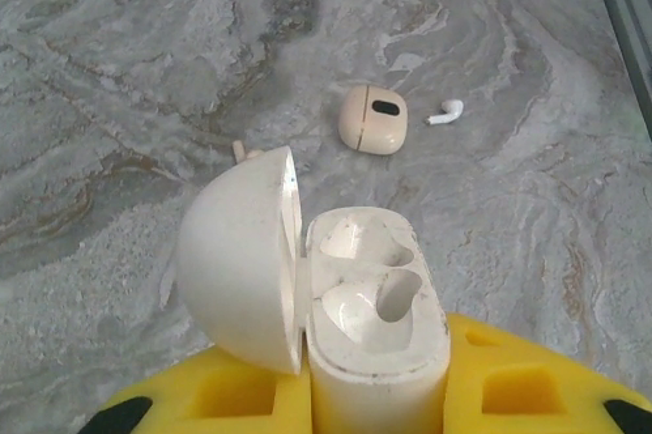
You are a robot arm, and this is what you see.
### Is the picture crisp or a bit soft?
It's a bit soft and grainy, though the main objects are still easy to make out.

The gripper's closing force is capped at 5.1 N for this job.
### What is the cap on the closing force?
The closing force is capped at 5.1 N.

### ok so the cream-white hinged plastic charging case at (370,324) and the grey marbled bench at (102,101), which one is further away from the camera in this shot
The grey marbled bench.

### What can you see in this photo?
An open white case between yellow gripper fingers, a small closed peach case, a white earbud and another partly hidden pale item, all over a grey marbled surface.

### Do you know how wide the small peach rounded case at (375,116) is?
Roughly 45 mm.

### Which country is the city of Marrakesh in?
Marrakesh is in Morocco.

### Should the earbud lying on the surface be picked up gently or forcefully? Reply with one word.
Gently

